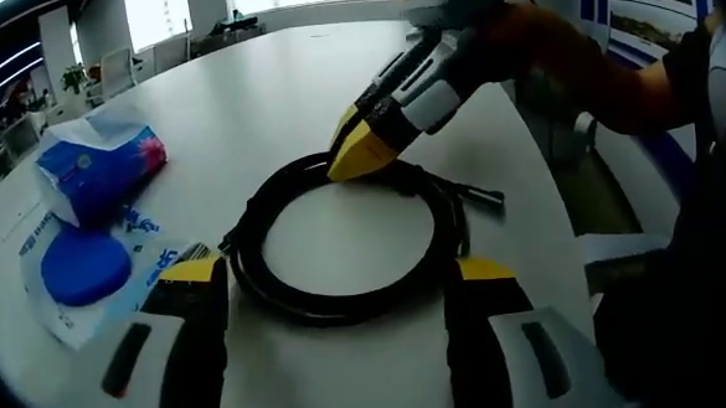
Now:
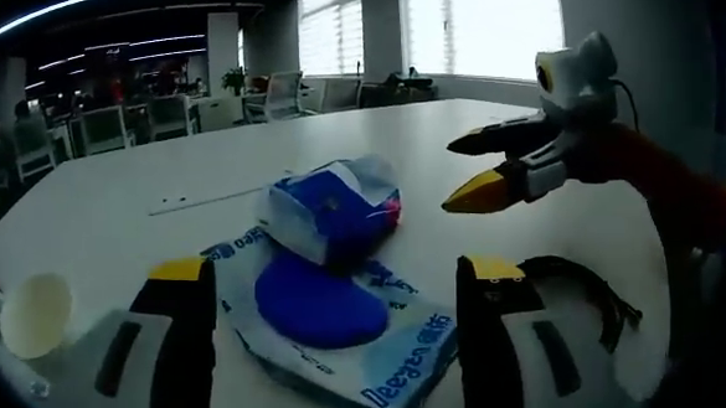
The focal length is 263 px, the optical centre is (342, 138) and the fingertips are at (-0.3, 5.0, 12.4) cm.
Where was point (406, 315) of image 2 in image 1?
[144, 257]
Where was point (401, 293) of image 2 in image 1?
[143, 234]
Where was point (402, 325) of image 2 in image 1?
[140, 268]
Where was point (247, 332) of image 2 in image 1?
[36, 306]
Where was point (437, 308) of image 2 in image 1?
[169, 243]
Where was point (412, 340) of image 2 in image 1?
[143, 284]
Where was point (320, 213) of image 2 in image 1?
[66, 176]
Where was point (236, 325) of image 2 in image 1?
[32, 302]
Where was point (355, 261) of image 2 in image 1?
[110, 212]
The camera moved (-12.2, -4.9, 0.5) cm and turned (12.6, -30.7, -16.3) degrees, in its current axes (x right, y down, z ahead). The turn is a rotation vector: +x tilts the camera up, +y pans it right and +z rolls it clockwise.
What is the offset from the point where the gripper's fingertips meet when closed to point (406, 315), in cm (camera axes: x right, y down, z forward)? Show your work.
Same point in image 1: (144, 257)
Lens distortion: too large to triangulate
Depth: about 15.6 cm
Right of the camera: about 4.7 cm
Down from the camera: about 12.9 cm
Offset = (right, down, depth) - fingertips = (4.7, 12.9, 15.6) - (-0.3, 5.0, 12.4) = (5.0, 7.9, 3.2) cm
Between the fingers? no
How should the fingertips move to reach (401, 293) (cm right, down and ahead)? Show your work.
Same point in image 1: (143, 234)
Lens distortion: too large to triangulate
Depth: about 17.9 cm
Right of the camera: about 4.7 cm
Down from the camera: about 12.3 cm
Offset = (right, down, depth) - fingertips = (4.7, 12.3, 17.9) - (-0.3, 5.0, 12.4) = (5.0, 7.3, 5.5) cm
Between the fingers? no
